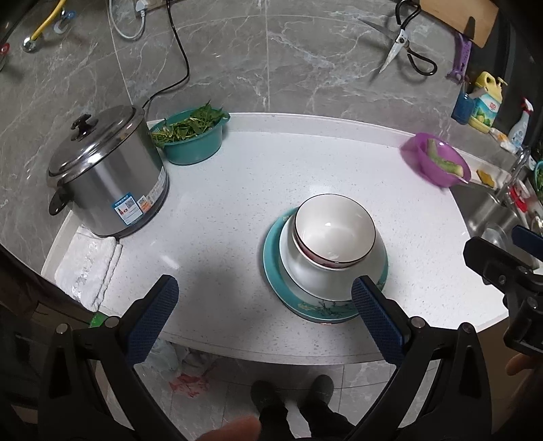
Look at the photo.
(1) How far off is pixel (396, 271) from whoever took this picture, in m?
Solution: I'd say 0.33m.
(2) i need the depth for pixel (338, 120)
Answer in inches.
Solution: The depth is 21in.
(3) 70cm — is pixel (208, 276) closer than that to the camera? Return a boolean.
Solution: True
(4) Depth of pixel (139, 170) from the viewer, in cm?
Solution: It's roughly 33cm from the lens.
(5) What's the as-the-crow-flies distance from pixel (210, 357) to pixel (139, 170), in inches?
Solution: I get 41in.
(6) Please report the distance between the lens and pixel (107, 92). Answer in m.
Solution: 0.41m, roughly.
